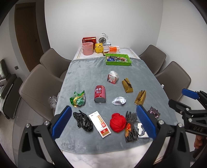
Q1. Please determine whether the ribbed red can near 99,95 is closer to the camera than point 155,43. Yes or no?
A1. yes

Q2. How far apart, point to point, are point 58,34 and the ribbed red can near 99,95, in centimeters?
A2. about 106.8 centimeters

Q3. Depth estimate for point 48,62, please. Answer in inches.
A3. about 29.9 inches

